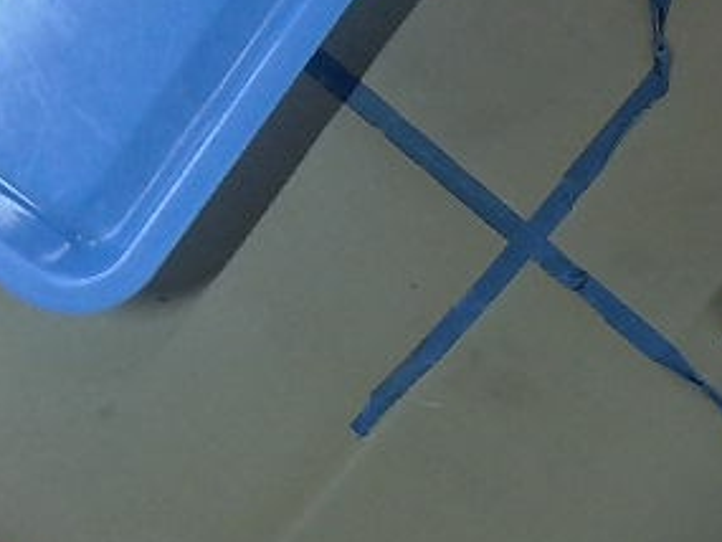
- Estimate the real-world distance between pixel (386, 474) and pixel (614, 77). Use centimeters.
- It comes to 17.7 centimeters.
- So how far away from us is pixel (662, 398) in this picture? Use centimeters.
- About 44.8 centimeters from the camera.
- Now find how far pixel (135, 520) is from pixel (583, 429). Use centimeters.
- Roughly 18.5 centimeters in a straight line.
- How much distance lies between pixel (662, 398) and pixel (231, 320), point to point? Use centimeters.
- Around 17.1 centimeters, point to point.
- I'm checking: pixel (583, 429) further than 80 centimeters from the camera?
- No.
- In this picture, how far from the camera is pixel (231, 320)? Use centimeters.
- It's about 46.6 centimeters away.
